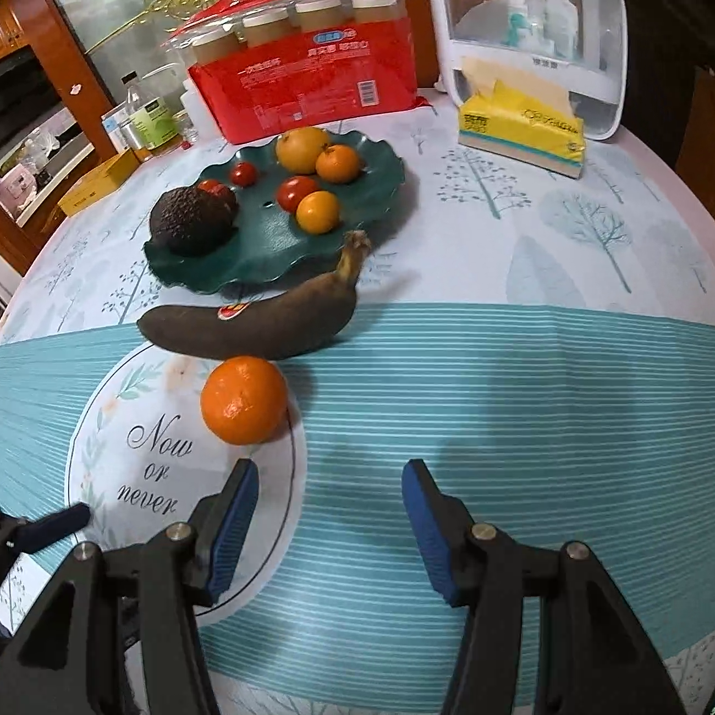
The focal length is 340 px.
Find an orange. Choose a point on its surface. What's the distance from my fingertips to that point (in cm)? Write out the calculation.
Where the fingertips would meet: at (332, 470), depth ≈ 12.9 cm
Orange: at (245, 400), depth ≈ 15.2 cm
Forward = object depth − fingertip depth = 15.2 − 12.9 = 2.3 cm
Right of the fingertips ≈ -4.0 cm
Down from the fingertips ≈ -2.6 cm
Distance = √(forward² + right² + down²) = √(2.3² + (-4.0)² + (-2.6)²) = 5.3 cm
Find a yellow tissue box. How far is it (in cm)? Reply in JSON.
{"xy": [521, 132], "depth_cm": 22.0}
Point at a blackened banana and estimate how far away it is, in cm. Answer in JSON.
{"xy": [263, 325], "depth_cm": 17.5}
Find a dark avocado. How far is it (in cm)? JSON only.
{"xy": [191, 220], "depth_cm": 22.6}
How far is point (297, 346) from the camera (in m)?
0.181
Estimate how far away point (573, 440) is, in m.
0.138
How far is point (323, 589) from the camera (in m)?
0.136
